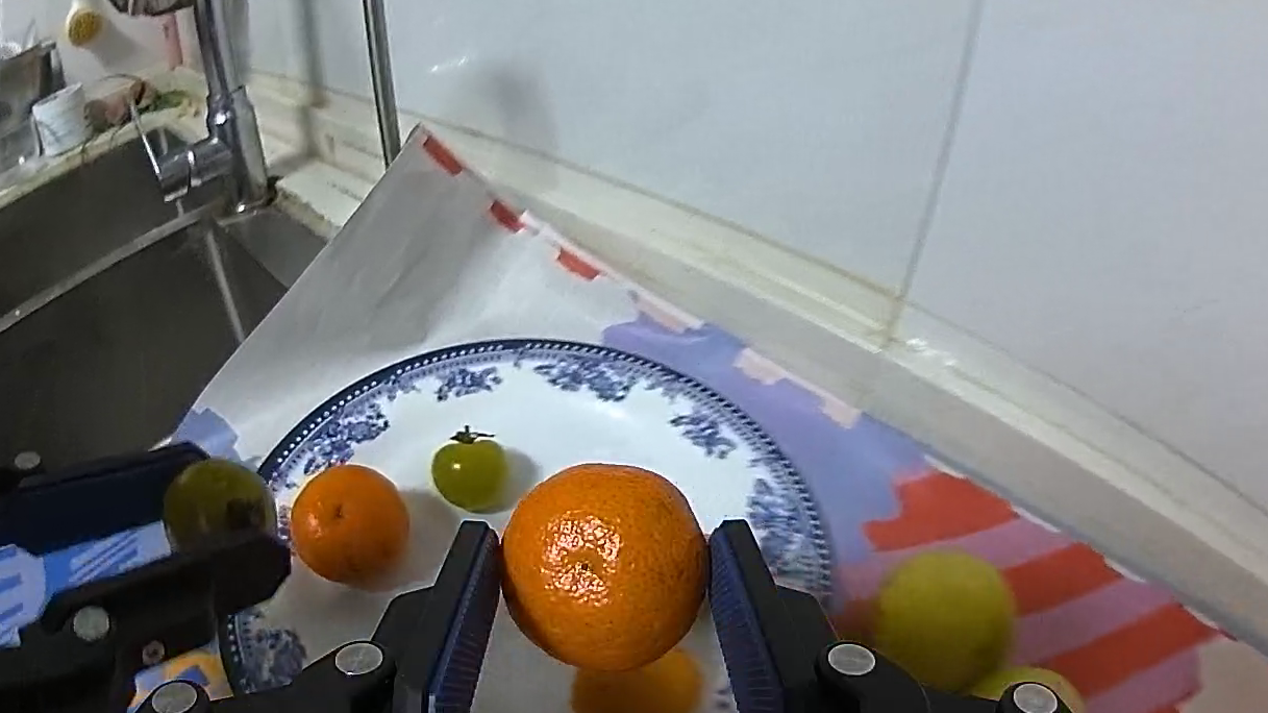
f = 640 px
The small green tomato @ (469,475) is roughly 2.8cm across.
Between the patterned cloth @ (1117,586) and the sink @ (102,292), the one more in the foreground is the patterned cloth.
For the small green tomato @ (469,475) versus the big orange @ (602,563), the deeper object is the small green tomato.
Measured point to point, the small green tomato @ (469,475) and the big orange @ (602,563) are 13.0cm apart.
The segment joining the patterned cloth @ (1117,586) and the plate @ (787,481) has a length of 15.9cm.
